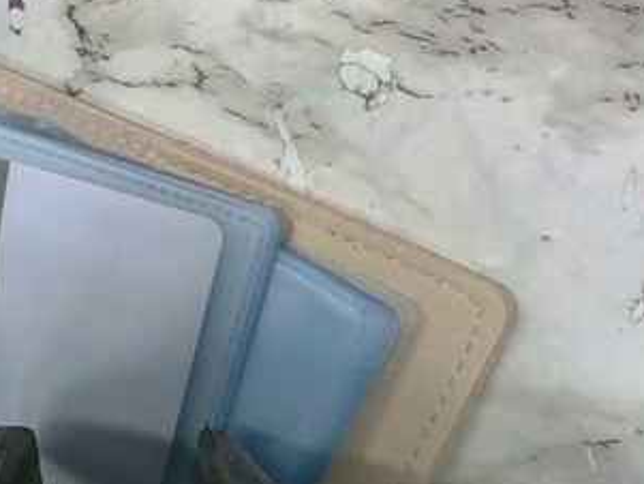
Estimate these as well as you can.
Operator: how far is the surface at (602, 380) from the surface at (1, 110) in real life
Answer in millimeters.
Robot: Approximately 100 mm
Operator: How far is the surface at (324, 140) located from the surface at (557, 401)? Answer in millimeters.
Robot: Approximately 50 mm
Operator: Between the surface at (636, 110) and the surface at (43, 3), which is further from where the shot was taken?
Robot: The surface at (43, 3)
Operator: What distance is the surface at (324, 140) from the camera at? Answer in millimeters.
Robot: Approximately 141 mm
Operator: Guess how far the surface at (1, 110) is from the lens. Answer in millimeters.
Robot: Approximately 148 mm
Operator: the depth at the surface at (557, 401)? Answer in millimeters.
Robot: Approximately 136 mm
